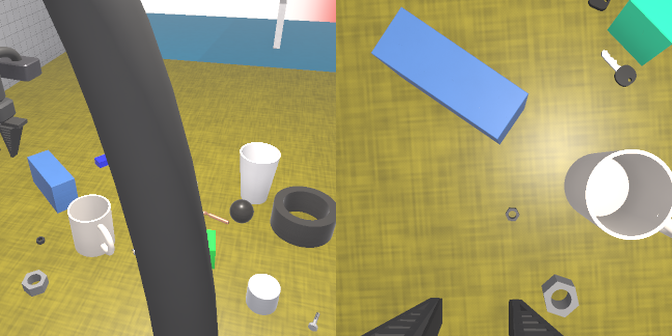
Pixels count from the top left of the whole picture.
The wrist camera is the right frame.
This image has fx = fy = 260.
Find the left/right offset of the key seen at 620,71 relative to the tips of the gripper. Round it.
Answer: 5 inches to the right
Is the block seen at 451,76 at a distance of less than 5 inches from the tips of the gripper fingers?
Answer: No
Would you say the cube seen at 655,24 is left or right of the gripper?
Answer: Right
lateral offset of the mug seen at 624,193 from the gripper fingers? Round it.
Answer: 5 inches to the right
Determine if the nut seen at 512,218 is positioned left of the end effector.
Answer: No
